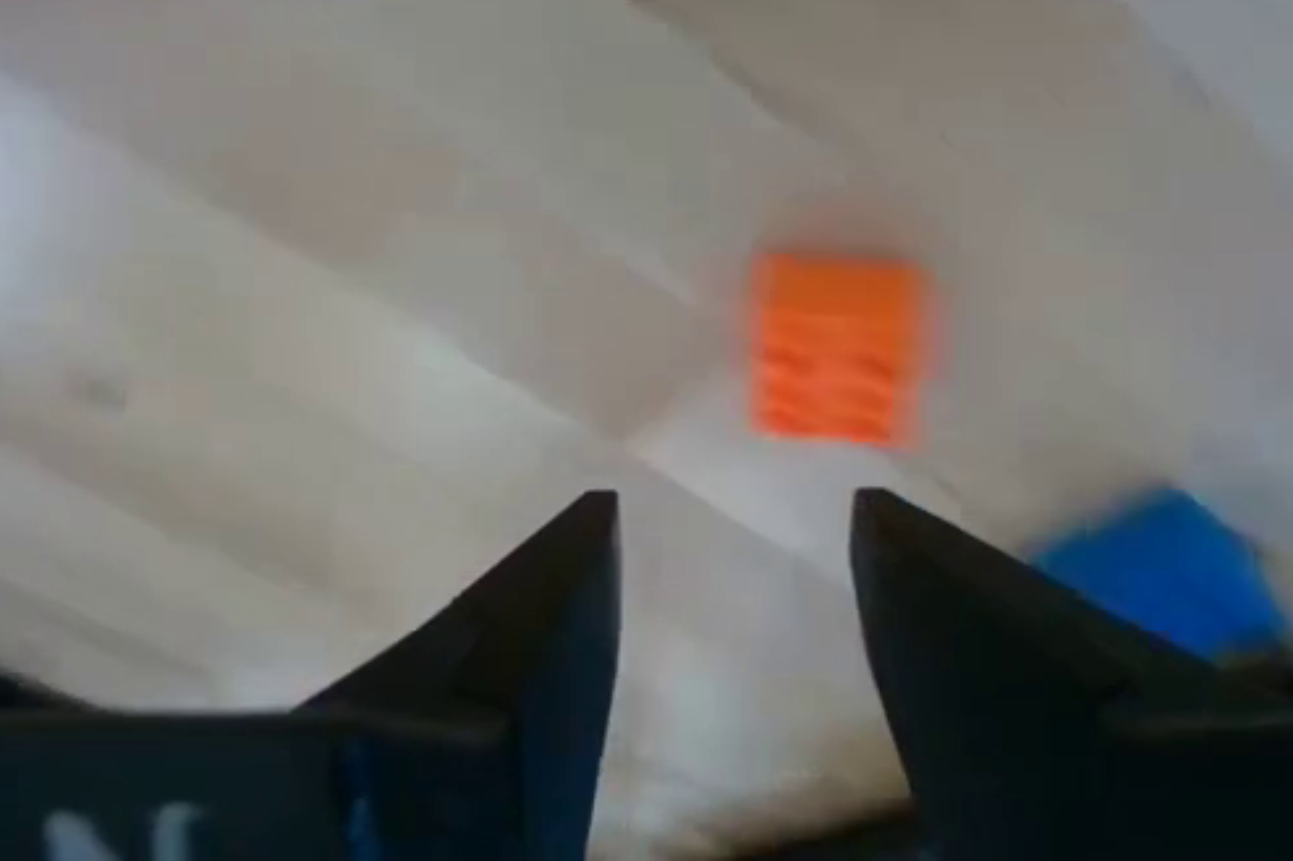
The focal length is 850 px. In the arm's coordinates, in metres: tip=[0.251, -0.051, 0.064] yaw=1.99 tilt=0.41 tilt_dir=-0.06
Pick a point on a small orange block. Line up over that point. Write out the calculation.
Small orange block: pixel (838, 307)
Going straight down, the gripper lands at: (805, 221)
Error right in the image ≈ 0.009 m
Error up in the image ≈ -0.007 m
Image right, in the arm's axes = (cos(yaw), sin(yaw)) = (cos(1.99), sin(1.99)) = (-0.407, 0.913)
Image up, in the arm's axes = (-sin(yaw), cos(yaw)) = (-0.913, -0.407)
Move = error right × image right + error up × image up = 0.009 × (-0.407, 0.913) + (-0.007) × (-0.913, -0.407) = (0.003, 0.011) m
Target = tip + move = (0.251, -0.051) + (0.003, 0.011) = (0.254, -0.040) m
Distance to move = √(0.003² + 0.011²) = 0.011 m
Lined up before moving (within 0.02 m)? 0.011 < 0.02, so yes
